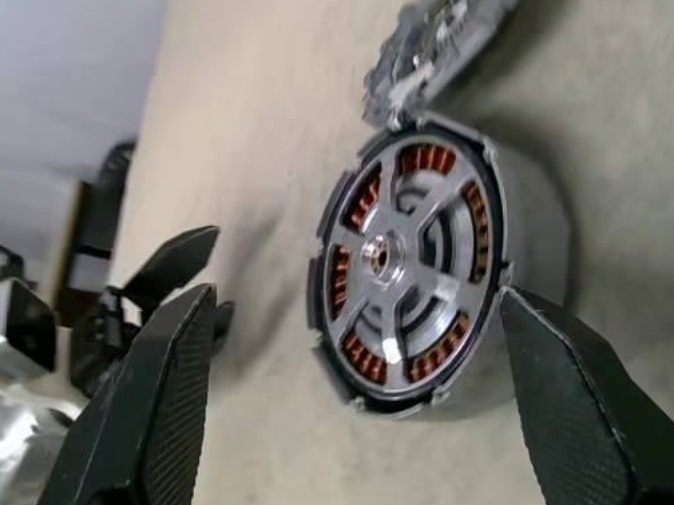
Order point (431, 131) and point (123, 473) by distance to the camera: which is closest? Tell me briefly.
It's point (123, 473).
In this picture, how far from the camera is point (524, 243)? Tell me briefly.
Maybe 12.3cm.
Roughly how far is point (431, 131) from point (601, 311) in the actual scene? Tell me briefly.
6.3cm or so.
I want to know how far point (269, 436) is from the camera. Tell me briefly.
Roughly 23.6cm from the viewpoint.
Camera distance of point (601, 311)? Tell me briefly.
It's about 12.2cm away.
